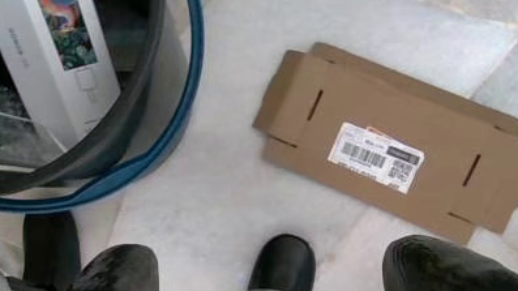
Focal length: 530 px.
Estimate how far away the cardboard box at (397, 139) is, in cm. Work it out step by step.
Actual size ≈ 14.1 cm
Endpoints: (370, 203), (421, 83)
Size in pixels = √((421 - 370)² + (203 - 83)²) = 130 px
Distance from the camera = focal length · actual size / size in pixels = 530 · 14.1 / 130 = 57.5 cm
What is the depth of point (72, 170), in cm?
39.6
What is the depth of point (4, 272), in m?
0.672
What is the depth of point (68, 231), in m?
0.622
